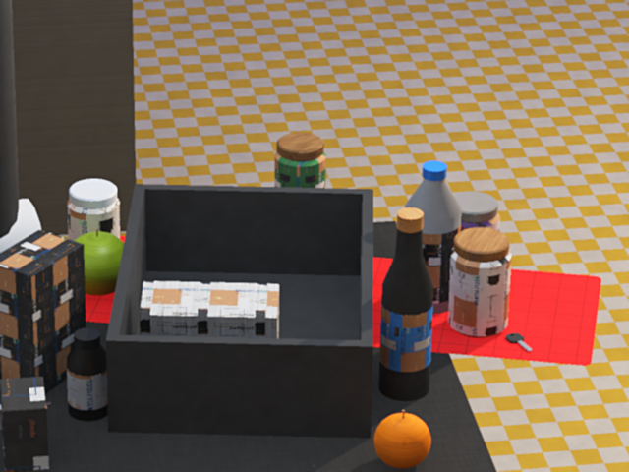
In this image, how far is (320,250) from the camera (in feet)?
10.889

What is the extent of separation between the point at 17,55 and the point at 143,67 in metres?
0.887

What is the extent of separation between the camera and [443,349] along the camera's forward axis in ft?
10.420

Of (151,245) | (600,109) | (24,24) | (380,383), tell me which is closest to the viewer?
(380,383)

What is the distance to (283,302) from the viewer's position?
3.270 metres

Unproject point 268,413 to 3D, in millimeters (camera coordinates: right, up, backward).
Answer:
(-52, -202, -2980)

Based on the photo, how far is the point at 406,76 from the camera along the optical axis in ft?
18.073

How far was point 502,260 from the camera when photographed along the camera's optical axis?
124.49 inches

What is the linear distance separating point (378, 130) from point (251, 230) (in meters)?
1.981

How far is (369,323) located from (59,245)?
375 millimetres

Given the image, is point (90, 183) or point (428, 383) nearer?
point (428, 383)

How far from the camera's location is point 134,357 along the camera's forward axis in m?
2.950

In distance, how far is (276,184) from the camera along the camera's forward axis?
337.9 centimetres

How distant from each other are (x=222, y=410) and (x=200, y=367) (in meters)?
0.062

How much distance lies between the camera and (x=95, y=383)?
2.996m

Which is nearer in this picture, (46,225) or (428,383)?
(428,383)

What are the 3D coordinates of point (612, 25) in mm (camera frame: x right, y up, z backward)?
(657, 464, -5773)
